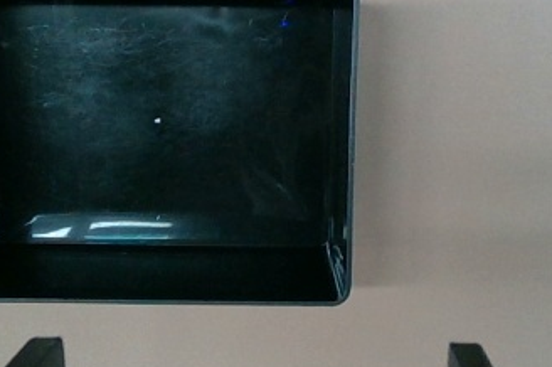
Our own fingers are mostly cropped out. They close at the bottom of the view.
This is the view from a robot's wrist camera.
- sideways + vertical offset from gripper axis to the box at pixel <130, 137>
I need it in inches. Roughly is fine.
- 5 inches left; 0 inches up
- With 6.9 inches more along my pointing direction, would I still be short of the box at pixel <130, 137>?
- yep
